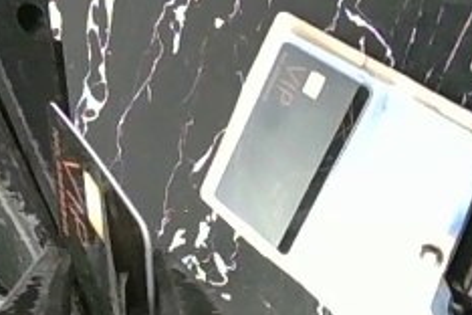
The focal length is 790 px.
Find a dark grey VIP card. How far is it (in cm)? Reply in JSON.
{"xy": [305, 116], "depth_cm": 36.0}
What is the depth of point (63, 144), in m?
0.179
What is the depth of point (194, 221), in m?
0.423
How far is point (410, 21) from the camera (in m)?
0.329
